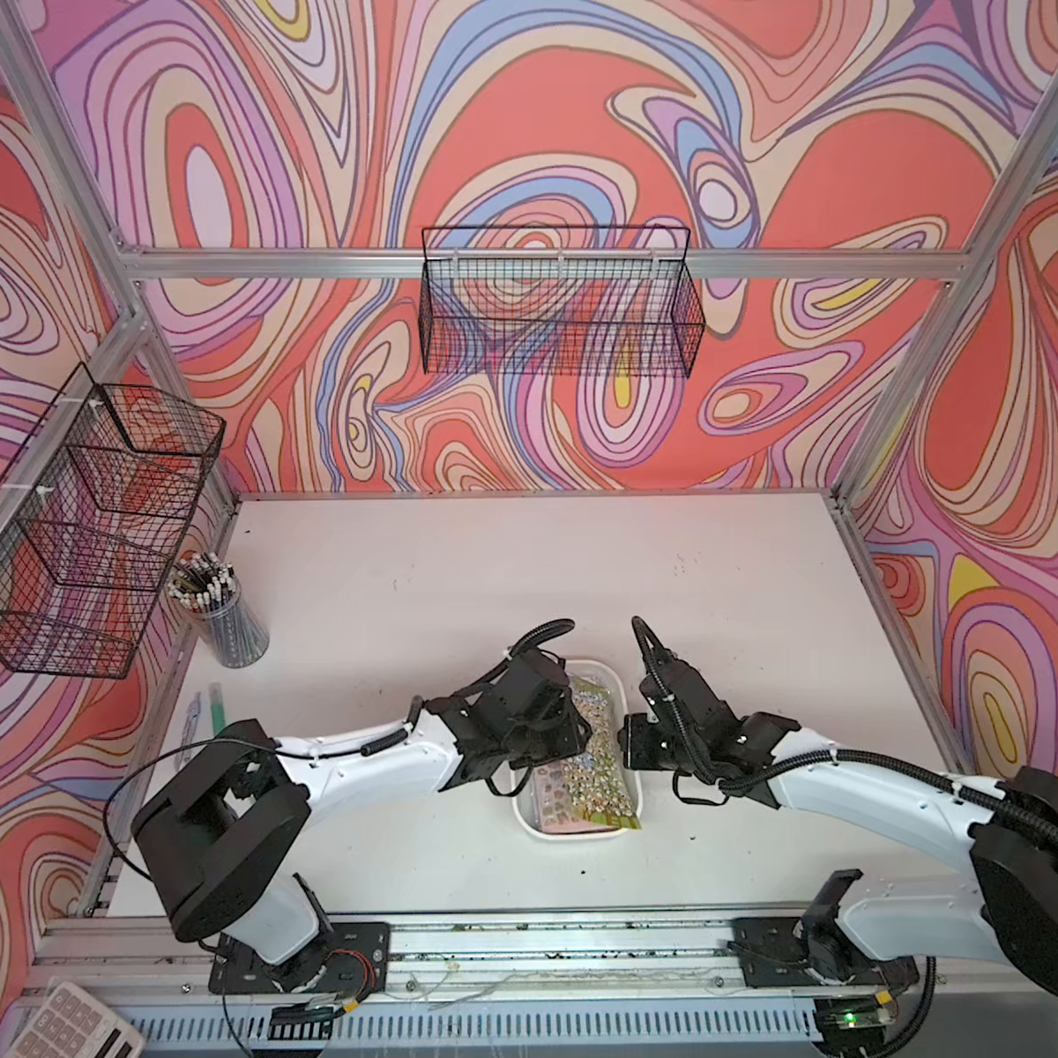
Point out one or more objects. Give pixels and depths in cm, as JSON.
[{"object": "bundle of pens in cup", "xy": [201, 582], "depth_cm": 90.4}, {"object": "mesh pen cup", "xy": [242, 638], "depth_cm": 96.3}, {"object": "white keypad device", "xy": [71, 1023], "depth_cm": 69.3}, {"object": "aluminium base rail", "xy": [651, 979], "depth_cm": 73.6}]
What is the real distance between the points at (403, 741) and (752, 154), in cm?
83.9
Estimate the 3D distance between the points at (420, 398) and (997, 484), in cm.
86.4
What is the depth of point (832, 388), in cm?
109.5
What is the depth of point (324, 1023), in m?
0.728
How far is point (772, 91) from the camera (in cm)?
78.5
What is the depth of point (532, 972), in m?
0.741
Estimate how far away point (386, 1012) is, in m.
0.717
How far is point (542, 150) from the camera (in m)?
0.828
